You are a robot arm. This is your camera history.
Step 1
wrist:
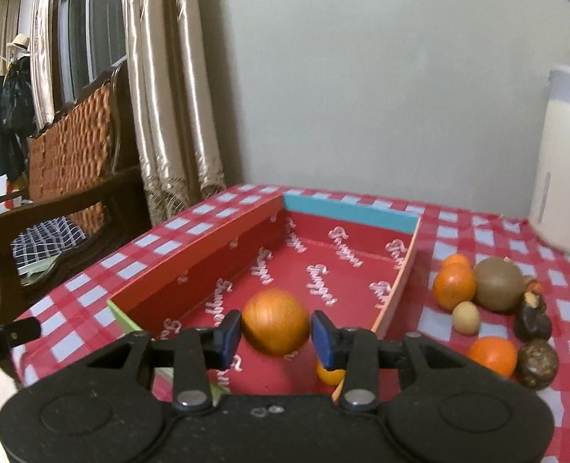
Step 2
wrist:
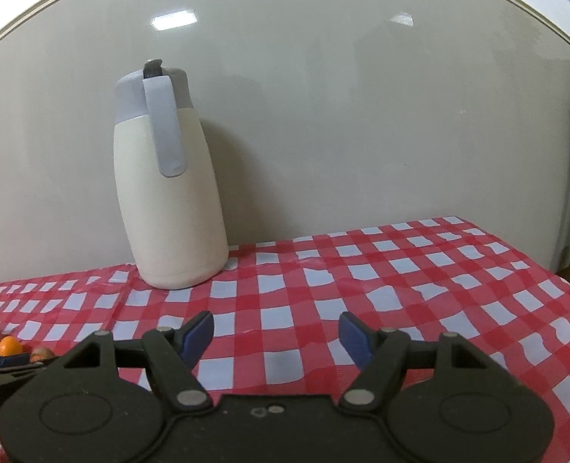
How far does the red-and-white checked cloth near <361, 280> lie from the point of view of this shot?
Looking through the camera, the red-and-white checked cloth near <361, 280> is about 12.0 inches away.
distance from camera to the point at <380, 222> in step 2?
The depth of the point at <380, 222> in step 2 is 18.5 inches.
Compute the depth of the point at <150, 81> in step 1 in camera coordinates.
Measured from the camera, the point at <150, 81> in step 1 is 19.6 inches away.
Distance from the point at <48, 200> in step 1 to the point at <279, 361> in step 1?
Between the point at <279, 361> in step 1 and the point at <48, 200> in step 1, the distance is 24.2 inches.
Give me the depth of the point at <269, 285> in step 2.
The distance between the lens and the point at <269, 285> in step 2 is 12.5 inches.
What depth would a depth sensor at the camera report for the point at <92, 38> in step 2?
The range from the camera to the point at <92, 38> in step 2 is 12.0 inches.
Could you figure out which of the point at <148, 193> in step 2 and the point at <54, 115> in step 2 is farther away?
Comparing how far the point at <148, 193> in step 2 and the point at <54, 115> in step 2 are from the camera, the farther is the point at <54, 115> in step 2.
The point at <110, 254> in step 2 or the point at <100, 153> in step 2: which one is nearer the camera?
Between the point at <110, 254> in step 2 and the point at <100, 153> in step 2, the lens is nearest to the point at <100, 153> in step 2.
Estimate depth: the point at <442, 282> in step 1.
The scene depth at the point at <442, 282> in step 1 is 8.2 inches.
